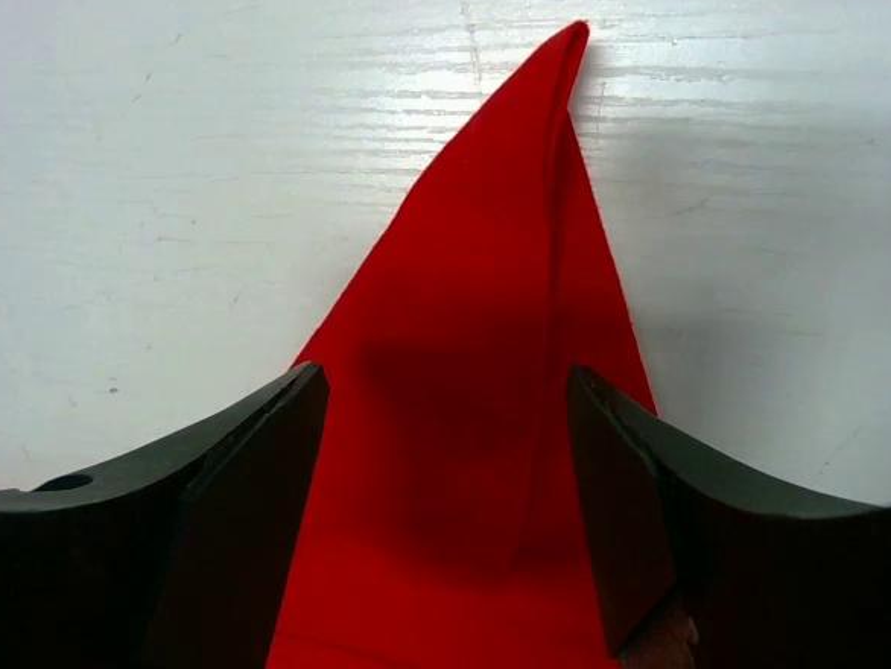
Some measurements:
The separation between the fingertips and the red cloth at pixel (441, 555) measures 6.4 centimeters.
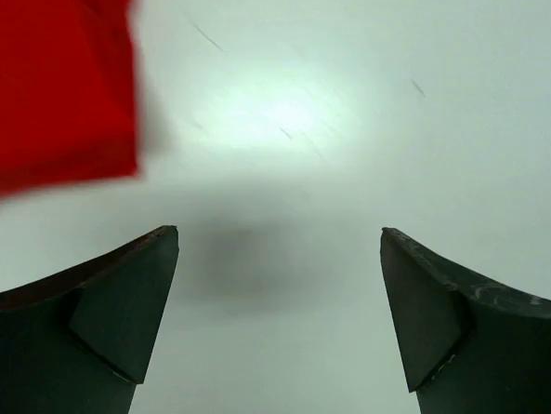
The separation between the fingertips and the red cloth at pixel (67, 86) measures 20.5 centimeters.
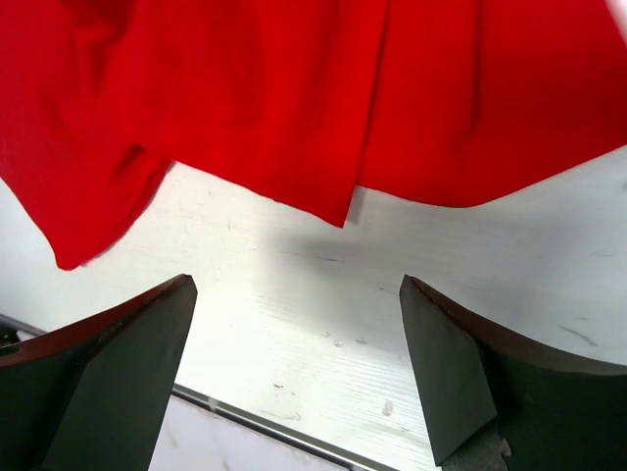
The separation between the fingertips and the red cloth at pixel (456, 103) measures 8.9 centimeters.
